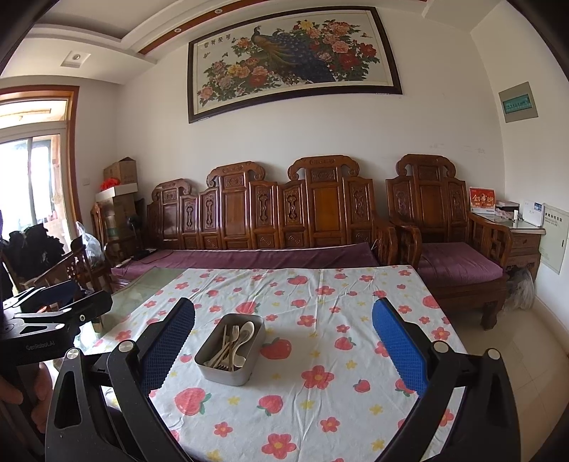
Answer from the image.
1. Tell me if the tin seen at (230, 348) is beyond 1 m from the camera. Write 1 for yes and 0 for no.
0
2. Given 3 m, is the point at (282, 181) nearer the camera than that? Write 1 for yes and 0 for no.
1
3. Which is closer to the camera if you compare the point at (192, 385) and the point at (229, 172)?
Going with the point at (192, 385).
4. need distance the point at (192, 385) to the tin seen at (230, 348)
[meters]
About 0.14 m.
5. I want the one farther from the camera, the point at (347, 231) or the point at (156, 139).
That would be the point at (156, 139).
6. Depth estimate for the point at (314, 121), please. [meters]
The point at (314, 121) sits about 1.45 m away.
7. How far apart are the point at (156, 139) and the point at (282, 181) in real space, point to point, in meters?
Roughly 1.41 m in a straight line.
